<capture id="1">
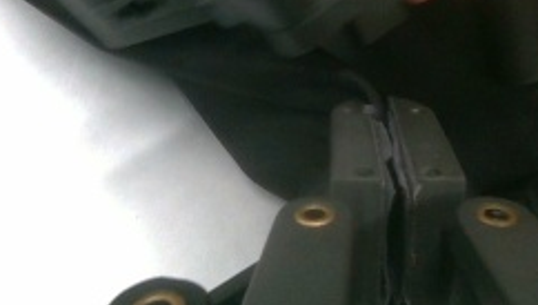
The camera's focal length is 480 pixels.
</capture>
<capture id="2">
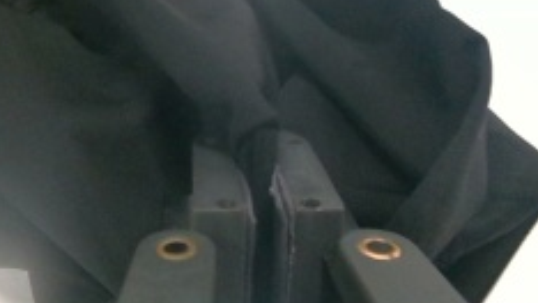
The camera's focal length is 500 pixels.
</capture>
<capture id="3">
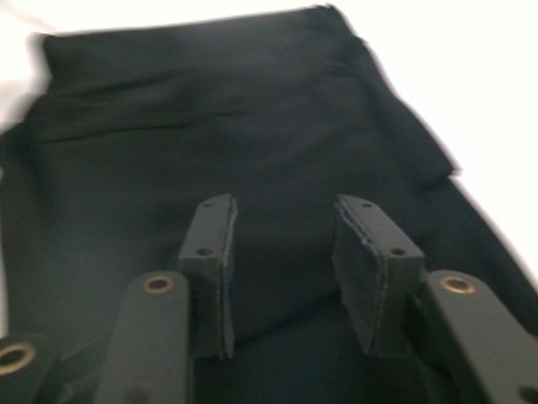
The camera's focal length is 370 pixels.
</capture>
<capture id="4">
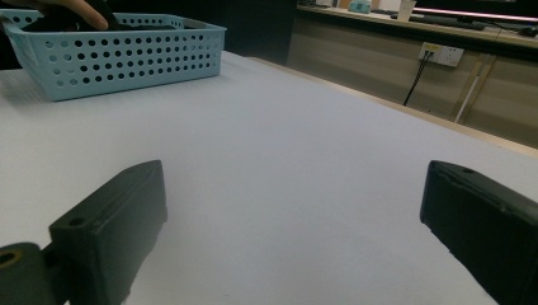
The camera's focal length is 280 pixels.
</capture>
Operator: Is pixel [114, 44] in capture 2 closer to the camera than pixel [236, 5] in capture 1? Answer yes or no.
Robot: No
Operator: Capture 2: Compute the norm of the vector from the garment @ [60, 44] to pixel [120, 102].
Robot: Around 2.6 centimetres
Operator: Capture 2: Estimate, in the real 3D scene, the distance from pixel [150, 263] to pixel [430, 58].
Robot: Around 11.6 centimetres
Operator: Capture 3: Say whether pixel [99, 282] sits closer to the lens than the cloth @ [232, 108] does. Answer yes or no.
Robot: Yes
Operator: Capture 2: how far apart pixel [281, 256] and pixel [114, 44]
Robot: Around 7.9 centimetres
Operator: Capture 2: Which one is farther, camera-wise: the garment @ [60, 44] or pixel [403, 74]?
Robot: Pixel [403, 74]
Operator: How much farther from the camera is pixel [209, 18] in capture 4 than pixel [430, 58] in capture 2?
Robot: 87.2 centimetres
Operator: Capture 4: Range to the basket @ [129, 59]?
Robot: Around 38.8 centimetres
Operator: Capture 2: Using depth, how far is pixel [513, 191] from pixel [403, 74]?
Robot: Around 4.3 centimetres
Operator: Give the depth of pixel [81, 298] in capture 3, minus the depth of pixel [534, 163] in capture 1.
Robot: -5.1 centimetres
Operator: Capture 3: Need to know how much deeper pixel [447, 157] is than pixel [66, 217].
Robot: Around 2.8 centimetres
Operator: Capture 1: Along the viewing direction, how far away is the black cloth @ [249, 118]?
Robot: Around 16.4 centimetres
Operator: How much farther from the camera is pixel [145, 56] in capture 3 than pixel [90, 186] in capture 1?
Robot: 7.8 centimetres
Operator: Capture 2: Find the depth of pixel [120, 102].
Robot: Around 12.3 centimetres
